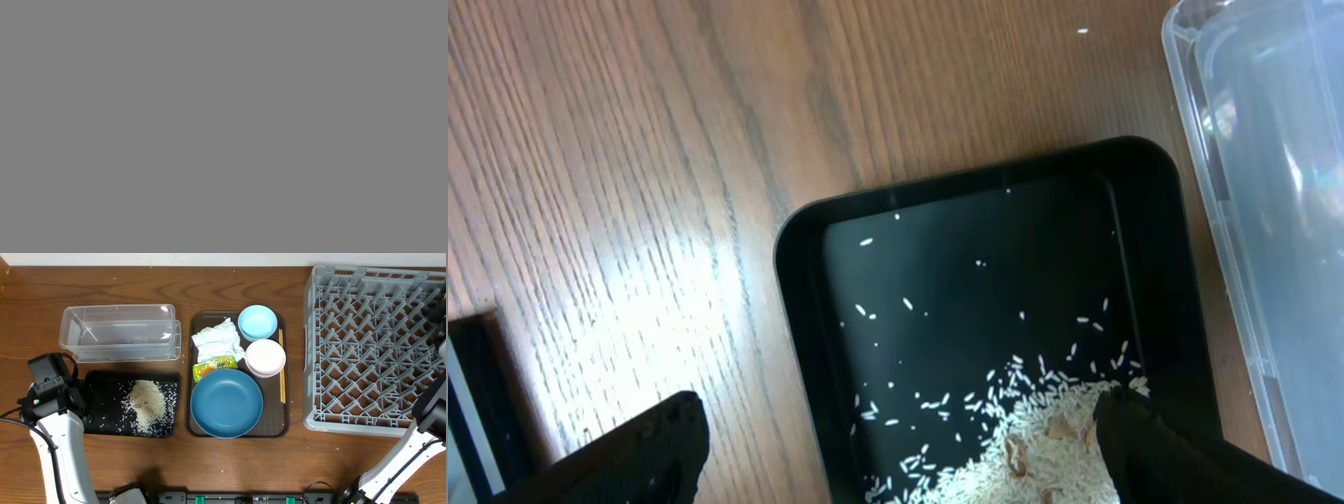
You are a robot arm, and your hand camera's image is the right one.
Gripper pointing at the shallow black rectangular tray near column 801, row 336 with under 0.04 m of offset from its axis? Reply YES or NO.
NO
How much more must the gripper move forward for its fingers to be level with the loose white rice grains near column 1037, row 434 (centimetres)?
~10.9 cm
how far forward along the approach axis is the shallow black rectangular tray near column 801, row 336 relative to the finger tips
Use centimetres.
~10.3 cm
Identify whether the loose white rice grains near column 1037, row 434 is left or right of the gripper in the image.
right
